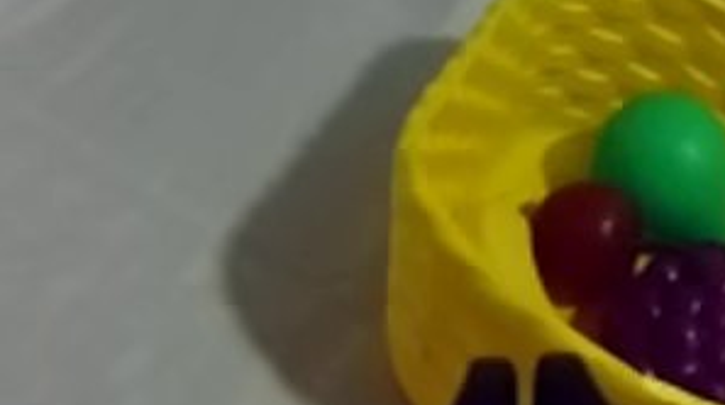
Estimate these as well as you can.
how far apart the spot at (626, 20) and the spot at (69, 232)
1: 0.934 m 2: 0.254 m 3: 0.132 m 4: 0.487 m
2
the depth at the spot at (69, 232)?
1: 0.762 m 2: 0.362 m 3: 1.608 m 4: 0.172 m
2
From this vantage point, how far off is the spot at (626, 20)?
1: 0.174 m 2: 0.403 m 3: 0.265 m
2
